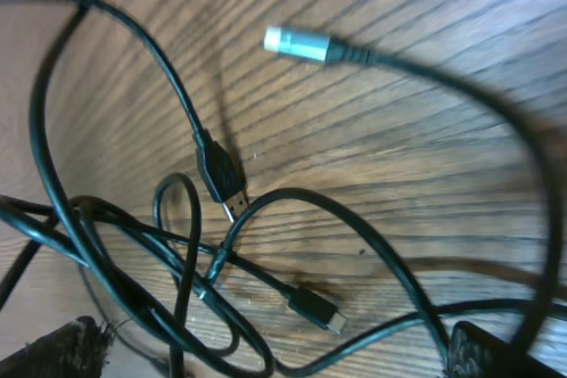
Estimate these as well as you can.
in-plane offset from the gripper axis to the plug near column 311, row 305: right 1.4 cm, down 4.6 cm
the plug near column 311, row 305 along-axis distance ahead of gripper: 6.7 cm
